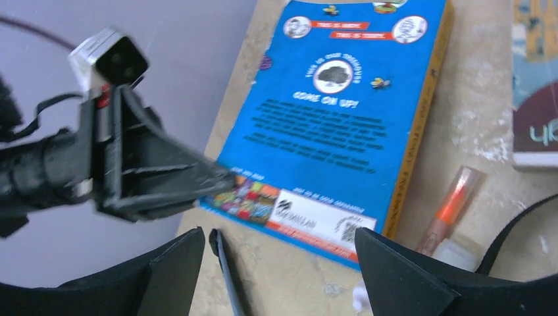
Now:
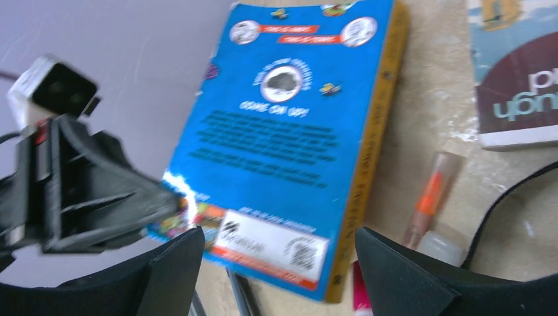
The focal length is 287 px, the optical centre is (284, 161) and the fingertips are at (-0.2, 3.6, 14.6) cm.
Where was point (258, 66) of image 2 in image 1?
[311, 59]
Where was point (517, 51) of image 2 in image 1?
[555, 83]
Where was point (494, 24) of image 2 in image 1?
[536, 56]
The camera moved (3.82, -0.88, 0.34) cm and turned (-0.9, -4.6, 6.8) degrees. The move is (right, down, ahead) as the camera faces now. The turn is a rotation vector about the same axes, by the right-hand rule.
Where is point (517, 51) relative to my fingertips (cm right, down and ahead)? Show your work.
In image 1: (555, 83)
Lens distortion: small
Without the rotation = (555, 83) rotated by (0.9, 4.6, -6.8) degrees = (591, 35)
Shift in x = 591 − 517 = 74 px
Pixels from centre = 591 − 284 = 307 px
Depth = (focal length × move right − pixels from centre × move ahead) ÷ shift = (287 × 3.82 − 307 × 0.34) ÷ 74 = (1096.34 − 104.38) ÷ 74 = 991.96 ÷ 74 = 13.4 cm
Right of the camera ≈ 11.1 cm
Down from the camera ≈ -5.3 cm
Offset = (right, down, depth) − fingertips = (11.1, -5.3, 13.4) − (-0.2, 3.6, 14.6) = (11.3, -8.9, -1.2) cm
Between the fingers? no
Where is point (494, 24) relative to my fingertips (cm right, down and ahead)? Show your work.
In image 1: (536, 56)
Lens distortion: small
Without the rotation = (536, 56) rotated by (0.9, 4.6, -6.8) degrees = (566, 9)
Shift in x = 566 − 494 = 72 px
Pixels from centre = 566 − 284 = 282 px
Depth = (focal length × move right − pixels from centre × move ahead) ÷ shift = (287 × 3.82 − 282 × 0.34) ÷ 72 = (1096.34 − 95.88) ÷ 72 = 1000.46 ÷ 72 = 13.9 cm
Right of the camera ≈ 10.4 cm
Down from the camera ≈ -6.8 cm
Offset = (right, down, depth) − fingertips = (10.4, -6.8, 13.9) − (-0.2, 3.6, 14.6) = (10.6, -10.4, -0.7) cm
Between the fingers? no
